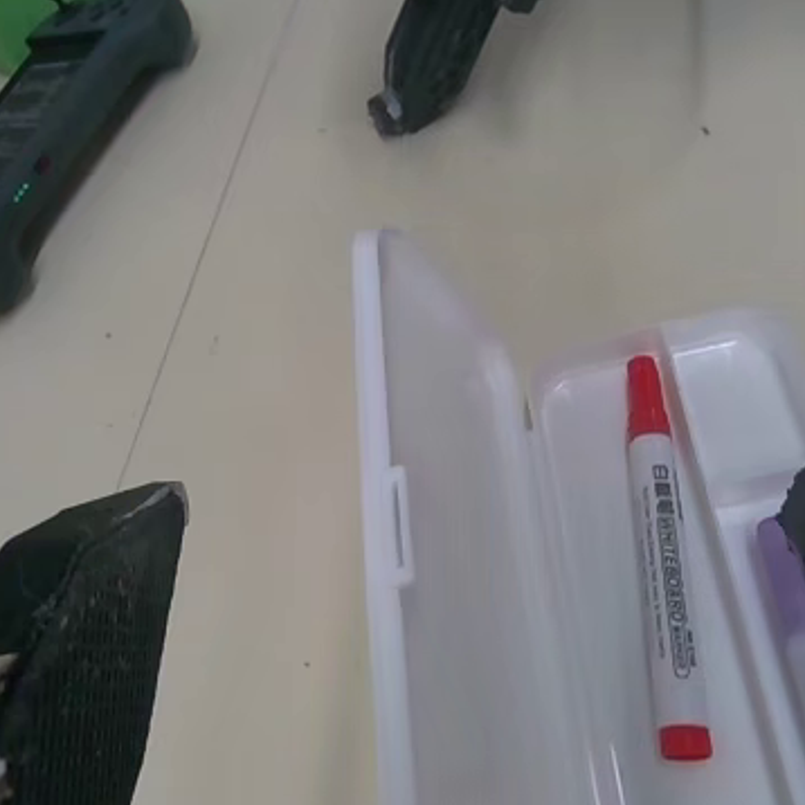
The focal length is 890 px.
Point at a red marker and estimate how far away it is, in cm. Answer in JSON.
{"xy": [680, 707], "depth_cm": 24.8}
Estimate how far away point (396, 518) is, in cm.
18.7
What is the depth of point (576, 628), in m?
0.270
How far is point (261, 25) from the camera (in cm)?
50.6
